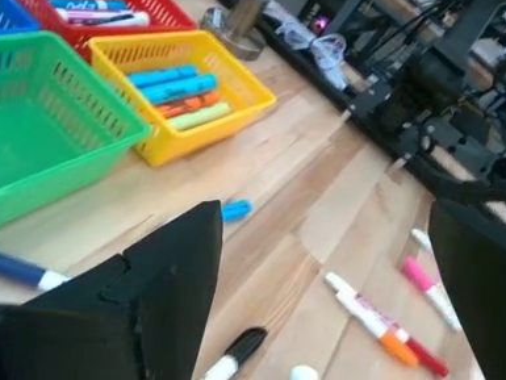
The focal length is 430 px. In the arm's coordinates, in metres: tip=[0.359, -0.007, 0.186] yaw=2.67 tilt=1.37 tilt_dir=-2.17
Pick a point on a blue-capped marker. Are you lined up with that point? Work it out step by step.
Blue-capped marker: pixel (1, 263)
Spot straight below the gripper: below the image
Offset right in the image ≈ -0.088 m
Offset up in the image ≈ 0.078 m
Image right, in the arm's axes = (cos(yaw), sin(yaw)) = (cos(2.67), sin(2.67)) = (-0.891, 0.454)
Image up, in the arm's axes = (-sin(yaw), cos(yaw)) = (-0.454, -0.891)
Move = offset right · image right + offset up · image up = -0.088 · (-0.891, 0.454) + 0.078 · (-0.454, -0.891) = (0.043, -0.109) m
Goal = tip + move = (0.359, -0.007) + (0.043, -0.109) = (0.402, -0.116) m
Length of the move = √(0.043² + (-0.109)²) = 0.117 m
Lined up (within 0.02 m)? 0.117 ≥ 0.02, so no
